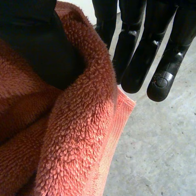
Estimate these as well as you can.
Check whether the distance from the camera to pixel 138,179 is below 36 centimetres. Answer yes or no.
No
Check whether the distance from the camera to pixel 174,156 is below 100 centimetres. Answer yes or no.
Yes
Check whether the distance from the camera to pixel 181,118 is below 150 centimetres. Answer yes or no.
Yes
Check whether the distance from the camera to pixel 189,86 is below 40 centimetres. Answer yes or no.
No
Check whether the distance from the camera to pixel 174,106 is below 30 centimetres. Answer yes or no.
No
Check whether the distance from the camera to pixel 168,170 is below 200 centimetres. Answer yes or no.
Yes
